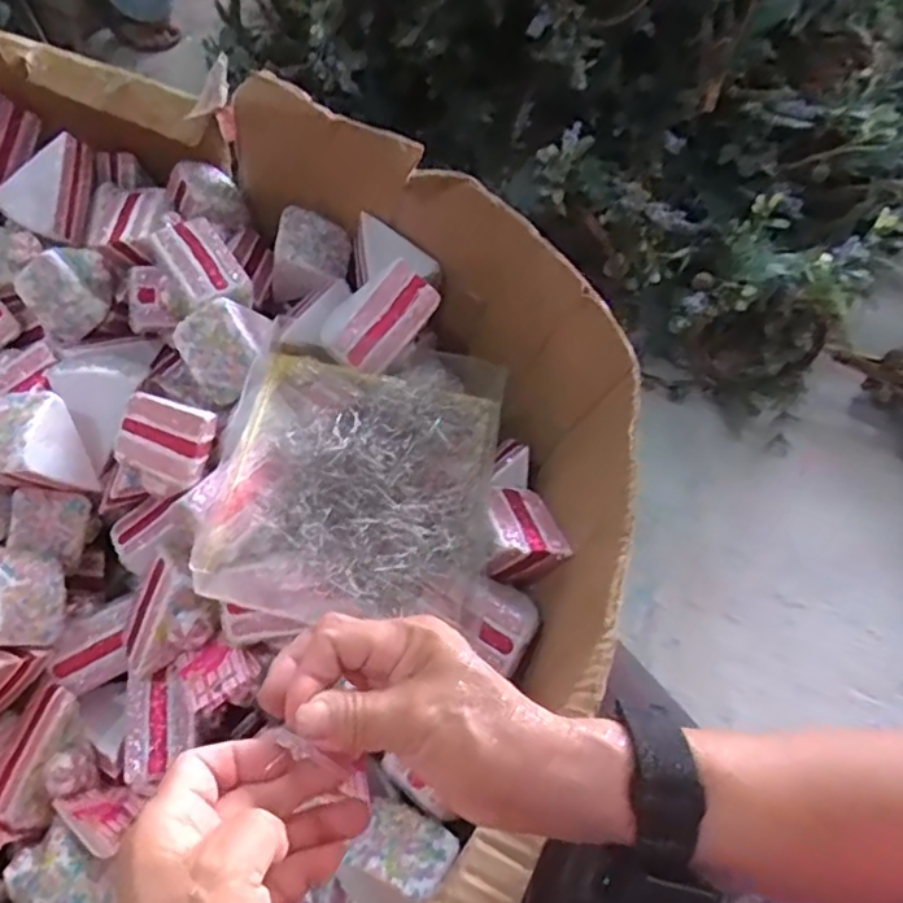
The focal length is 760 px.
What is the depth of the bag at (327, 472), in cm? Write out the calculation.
Edge pixels: (196, 529), (488, 529)
Actual size ≈ 19.4 cm
Size in pixels = 488 - 196 = 292 px
Distance = focal length × actual size / size in pixels = 760 × 19.4 / 292 = 50.5 cm
